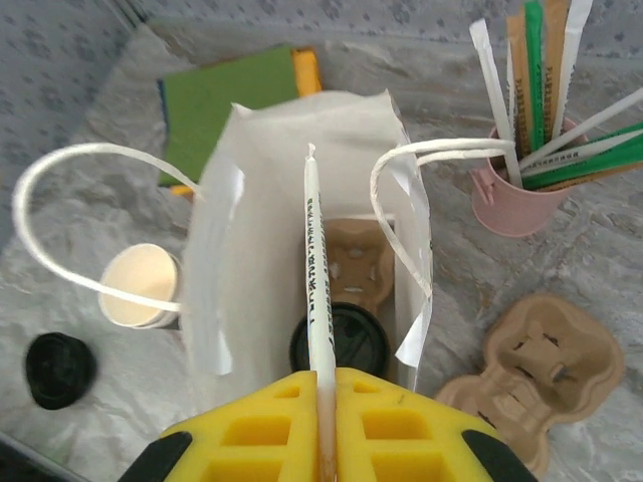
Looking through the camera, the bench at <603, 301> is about 0.420 meters away.
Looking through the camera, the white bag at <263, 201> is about 0.349 meters away.
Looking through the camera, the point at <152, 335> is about 0.520 meters away.
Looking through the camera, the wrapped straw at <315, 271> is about 0.108 meters away.
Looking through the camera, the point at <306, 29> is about 0.665 meters away.
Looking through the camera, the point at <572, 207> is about 0.462 meters away.
